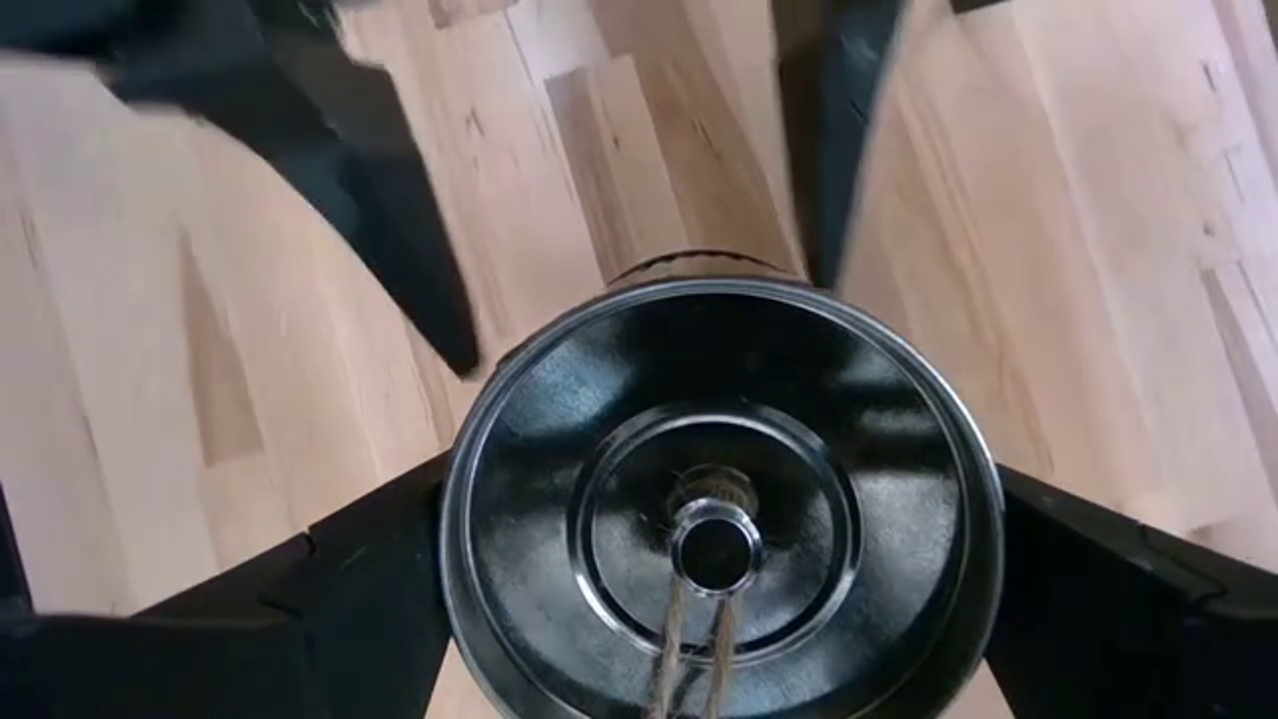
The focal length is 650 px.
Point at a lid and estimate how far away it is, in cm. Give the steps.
Position in the image: (725, 378)
Edge pixels: (446, 497), (999, 497)
Apparent size = 999 - 446 = 553 px
Real size ~ 7.5 cm
Distance = focal length * real size / apparent size = 650 * 7.5 / 553 = 8.8 cm
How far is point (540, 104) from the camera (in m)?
0.32
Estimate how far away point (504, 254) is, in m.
0.32
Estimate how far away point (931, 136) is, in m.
0.31
